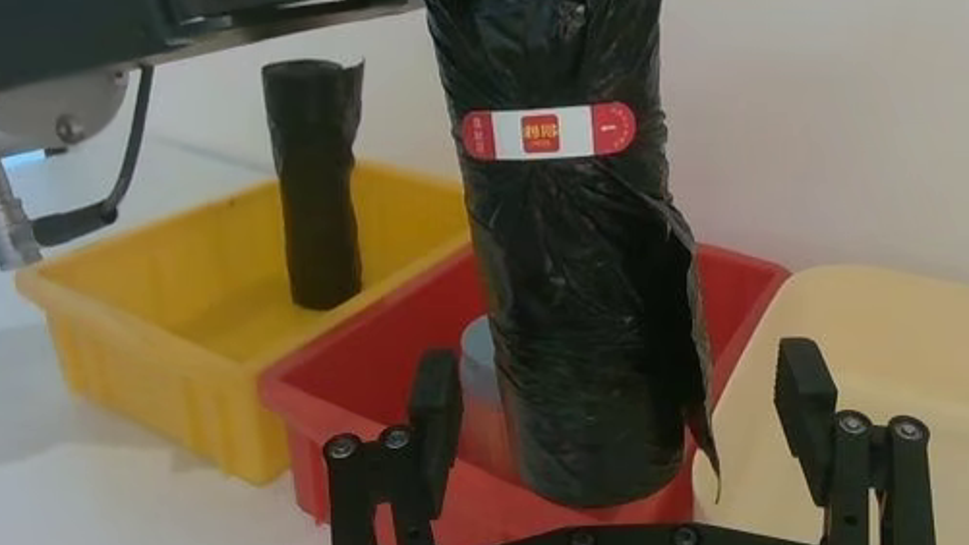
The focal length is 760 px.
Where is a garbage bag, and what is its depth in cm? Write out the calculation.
Pixel: (546, 39)
Edge pixels: (459, 148), (662, 111)
Apparent span = √((662 - 459)² + (148 - 111)²) = 206 px
True span ≈ 4.1 cm
Depth = focal length · true span / apparent span = 760 · 4.1 / 206 = 15.1 cm
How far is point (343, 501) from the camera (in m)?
0.13
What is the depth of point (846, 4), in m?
0.41
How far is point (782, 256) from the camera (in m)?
0.48
